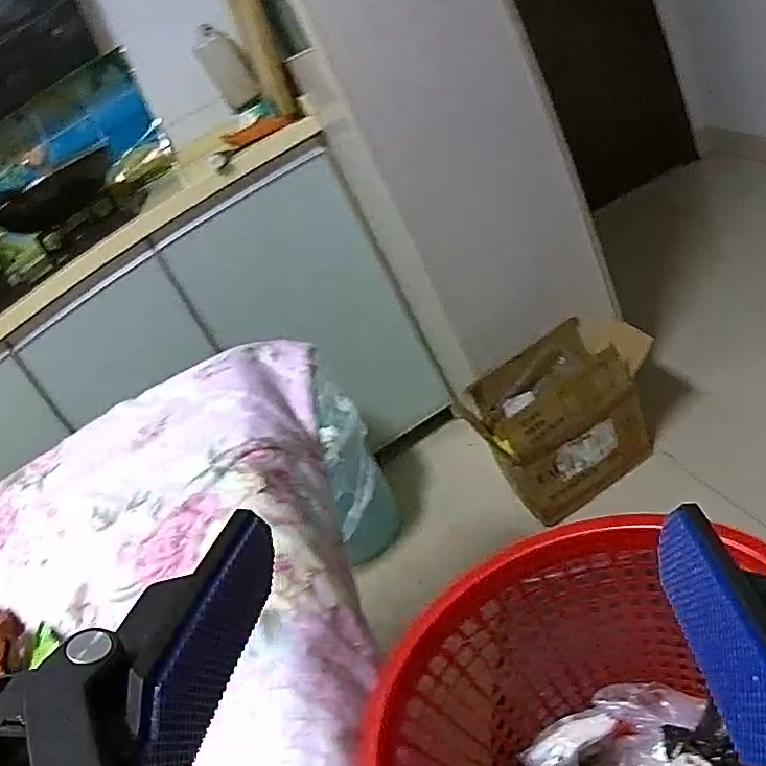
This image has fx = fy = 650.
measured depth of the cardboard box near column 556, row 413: 106.8 cm
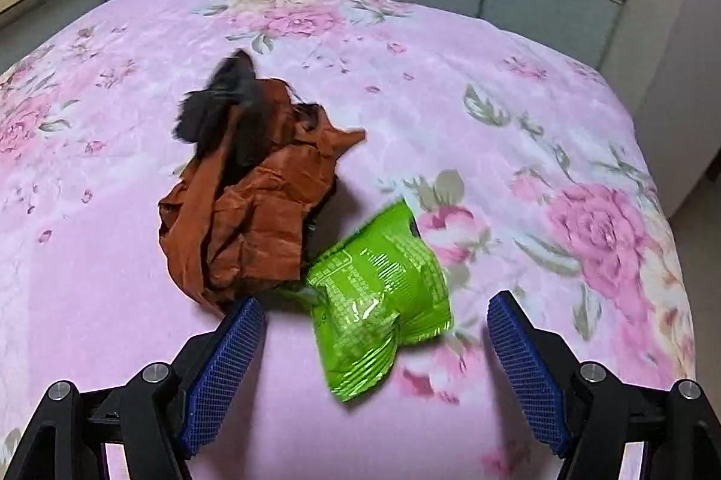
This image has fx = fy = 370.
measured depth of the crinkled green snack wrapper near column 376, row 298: 10.8 cm
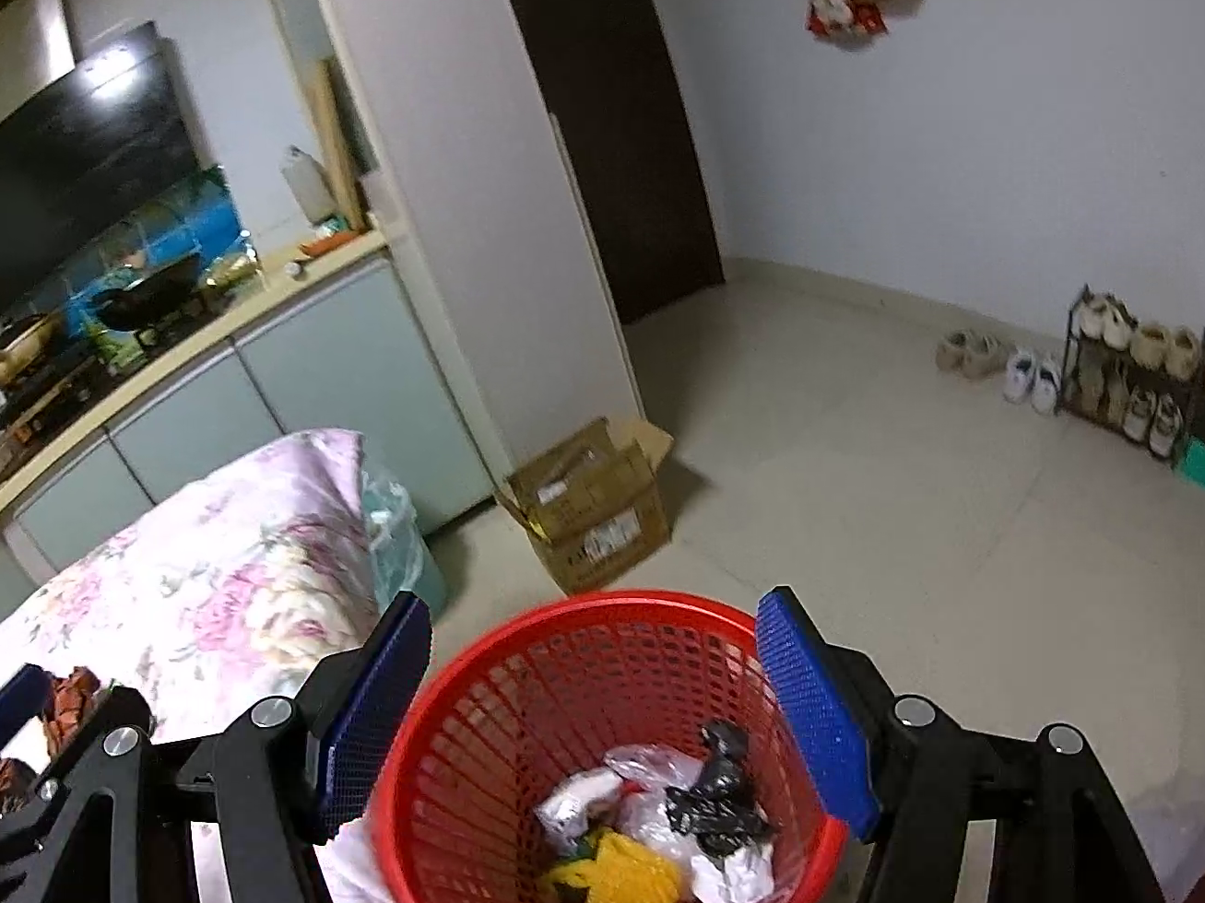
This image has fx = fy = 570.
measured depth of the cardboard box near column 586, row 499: 107.2 cm
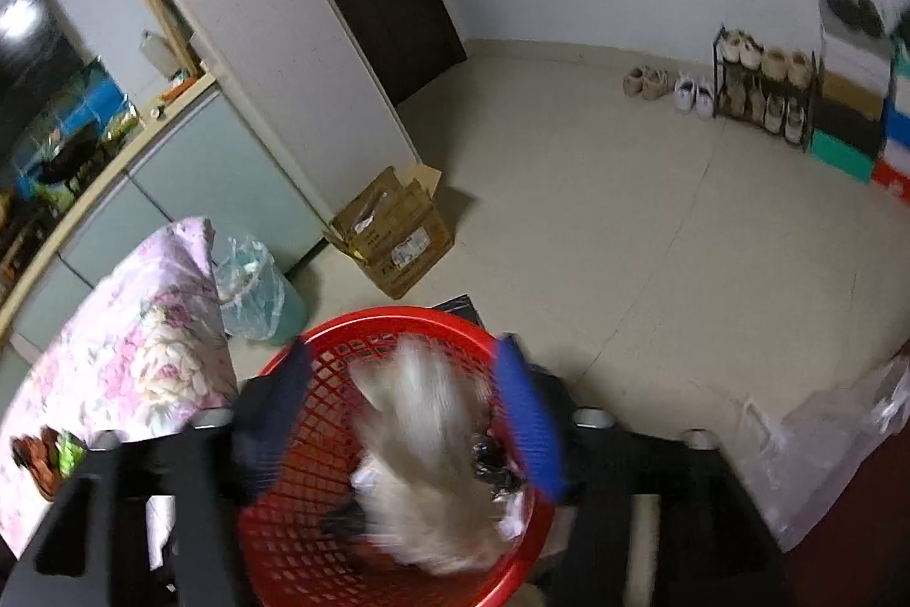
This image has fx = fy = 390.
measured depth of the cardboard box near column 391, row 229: 101.9 cm
